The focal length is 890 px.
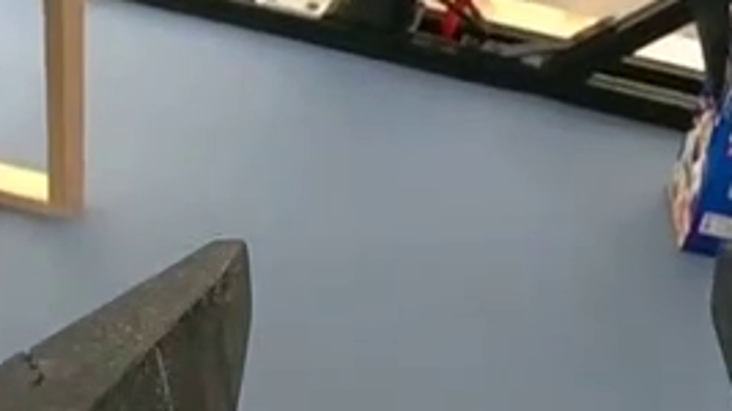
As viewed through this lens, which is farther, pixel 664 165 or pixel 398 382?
pixel 664 165

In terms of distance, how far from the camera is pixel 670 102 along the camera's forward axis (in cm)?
60.5

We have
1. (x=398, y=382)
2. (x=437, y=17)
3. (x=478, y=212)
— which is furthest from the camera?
(x=437, y=17)

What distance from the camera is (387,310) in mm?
420

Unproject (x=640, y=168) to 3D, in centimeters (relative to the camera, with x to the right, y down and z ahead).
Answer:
(17.5, -2.4, 56.0)

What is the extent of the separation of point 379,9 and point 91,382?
0.569 m

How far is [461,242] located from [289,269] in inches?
3.79

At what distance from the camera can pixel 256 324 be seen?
0.401 metres

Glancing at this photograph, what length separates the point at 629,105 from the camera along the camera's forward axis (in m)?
0.609

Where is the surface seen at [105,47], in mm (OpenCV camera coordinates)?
(-168, -103, 576)

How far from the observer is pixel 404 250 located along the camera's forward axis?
0.458 meters

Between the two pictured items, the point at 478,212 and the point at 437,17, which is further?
the point at 437,17

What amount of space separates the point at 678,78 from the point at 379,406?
38.4 cm

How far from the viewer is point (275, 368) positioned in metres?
0.382

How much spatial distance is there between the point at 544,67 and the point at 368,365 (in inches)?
11.79

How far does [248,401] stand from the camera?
0.367 meters

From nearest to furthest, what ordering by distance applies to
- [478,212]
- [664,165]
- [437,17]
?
[478,212] < [664,165] < [437,17]

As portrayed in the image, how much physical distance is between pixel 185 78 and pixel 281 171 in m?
0.113

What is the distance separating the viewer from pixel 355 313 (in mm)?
417

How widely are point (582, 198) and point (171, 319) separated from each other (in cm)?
46.4

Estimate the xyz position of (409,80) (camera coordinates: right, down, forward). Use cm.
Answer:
(3.1, -8.7, 60.7)

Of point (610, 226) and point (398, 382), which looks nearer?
point (398, 382)

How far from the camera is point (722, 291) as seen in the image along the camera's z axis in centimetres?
10.5
